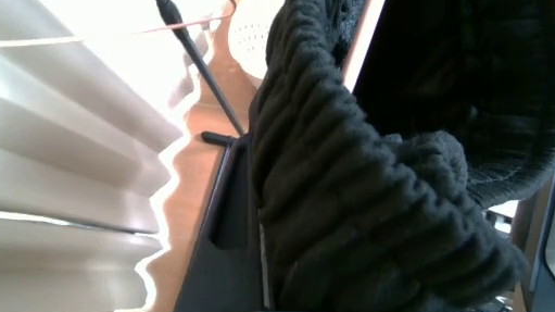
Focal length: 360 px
Seen from the camera, of the surface at [238, 98] and the surface at [68, 176] the further one is the surface at [238, 98].
As far as I can tell, the surface at [84, 246] is 888 millimeters from the camera.
The surface at [78, 274] sits 893 millimeters from the camera.
Of the surface at [168, 134] and the surface at [20, 226], the one sitting further away is the surface at [168, 134].
The camera sees the surface at [13, 214] at a depth of 657 millimeters.
